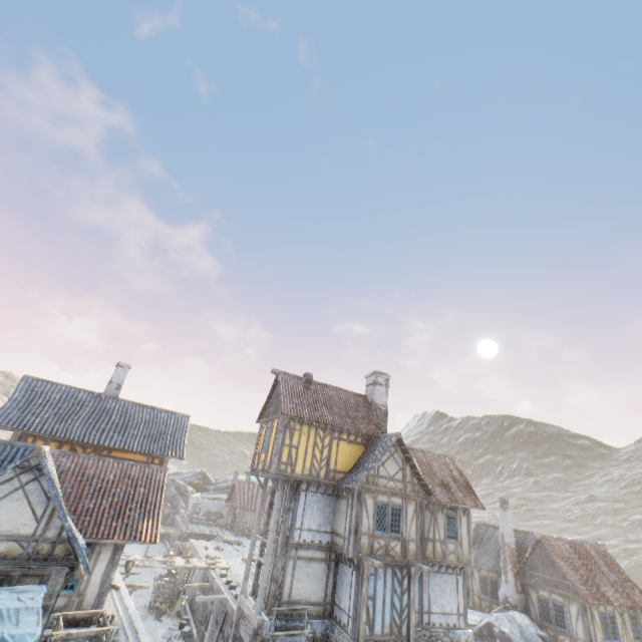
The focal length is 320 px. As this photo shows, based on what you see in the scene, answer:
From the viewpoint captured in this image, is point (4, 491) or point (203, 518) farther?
point (203, 518)

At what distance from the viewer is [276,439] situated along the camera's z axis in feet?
57.4

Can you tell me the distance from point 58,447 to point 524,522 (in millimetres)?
84326

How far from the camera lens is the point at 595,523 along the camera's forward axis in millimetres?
62375

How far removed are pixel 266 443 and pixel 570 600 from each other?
70.7 ft

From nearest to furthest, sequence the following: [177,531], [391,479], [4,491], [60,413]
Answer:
[4,491], [391,479], [60,413], [177,531]

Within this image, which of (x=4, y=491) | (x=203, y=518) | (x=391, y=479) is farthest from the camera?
(x=203, y=518)

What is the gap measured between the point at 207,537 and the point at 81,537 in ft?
104

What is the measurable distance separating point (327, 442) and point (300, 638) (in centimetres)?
823

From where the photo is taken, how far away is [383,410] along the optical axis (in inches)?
888

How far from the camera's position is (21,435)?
1712 cm

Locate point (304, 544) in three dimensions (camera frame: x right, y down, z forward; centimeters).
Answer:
(-86, 1155, 1661)

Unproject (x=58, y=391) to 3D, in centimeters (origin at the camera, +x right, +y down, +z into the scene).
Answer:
(-1622, 437, 1984)

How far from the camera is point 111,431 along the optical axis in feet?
65.1

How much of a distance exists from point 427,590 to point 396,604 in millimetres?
3446

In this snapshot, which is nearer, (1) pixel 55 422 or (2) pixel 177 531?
(1) pixel 55 422

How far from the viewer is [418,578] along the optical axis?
17750mm

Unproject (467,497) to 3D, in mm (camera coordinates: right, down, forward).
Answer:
(9228, 11054, 20156)

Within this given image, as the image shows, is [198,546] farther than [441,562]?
Yes

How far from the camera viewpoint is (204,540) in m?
34.5

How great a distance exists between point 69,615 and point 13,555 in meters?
5.51

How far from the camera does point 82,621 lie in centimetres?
1283

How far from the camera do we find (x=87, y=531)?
1348 cm
